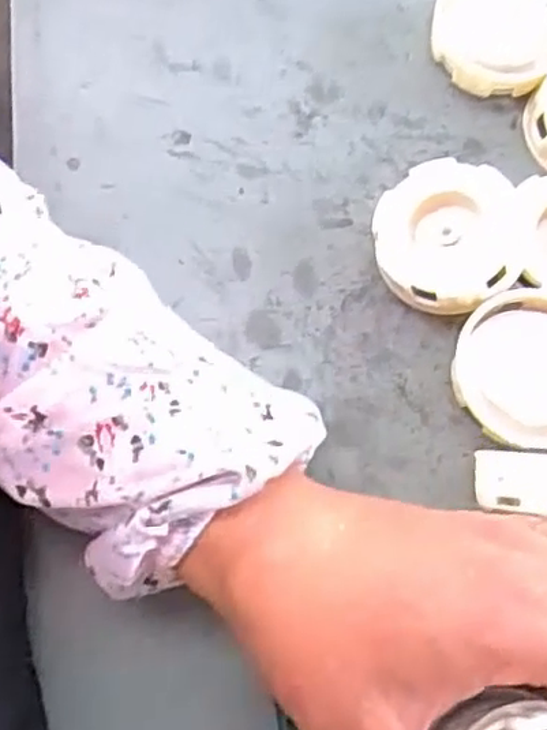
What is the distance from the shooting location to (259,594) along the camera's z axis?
0.24m

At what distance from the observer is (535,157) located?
14.07 inches

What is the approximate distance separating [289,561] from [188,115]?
0.21 m

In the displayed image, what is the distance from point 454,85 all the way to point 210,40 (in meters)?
0.12

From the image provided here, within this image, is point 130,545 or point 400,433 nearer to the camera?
point 130,545

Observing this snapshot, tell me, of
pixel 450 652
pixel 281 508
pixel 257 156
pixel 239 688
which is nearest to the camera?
pixel 450 652

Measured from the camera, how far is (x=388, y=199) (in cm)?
33.3

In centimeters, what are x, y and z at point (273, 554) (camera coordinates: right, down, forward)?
(0.0, 5.6, 23.9)

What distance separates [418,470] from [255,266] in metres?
0.11

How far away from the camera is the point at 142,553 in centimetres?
24.4

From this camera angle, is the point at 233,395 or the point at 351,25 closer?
the point at 233,395

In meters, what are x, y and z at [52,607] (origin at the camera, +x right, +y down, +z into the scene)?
(-0.083, 0.090, 0.306)

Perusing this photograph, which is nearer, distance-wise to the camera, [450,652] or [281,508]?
[450,652]

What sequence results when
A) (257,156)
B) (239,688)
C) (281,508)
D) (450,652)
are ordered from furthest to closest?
(257,156)
(239,688)
(281,508)
(450,652)

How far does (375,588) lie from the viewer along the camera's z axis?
233 millimetres

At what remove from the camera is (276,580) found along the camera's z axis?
9.33 inches

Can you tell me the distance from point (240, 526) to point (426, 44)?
25.5cm

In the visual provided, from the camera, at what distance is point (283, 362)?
1.095 feet

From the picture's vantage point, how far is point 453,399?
332mm

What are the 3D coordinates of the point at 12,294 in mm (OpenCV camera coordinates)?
(-84, -23, 256)

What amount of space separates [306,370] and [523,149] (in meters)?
0.15

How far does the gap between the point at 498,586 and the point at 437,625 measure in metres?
0.02

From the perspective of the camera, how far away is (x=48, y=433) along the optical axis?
250 mm
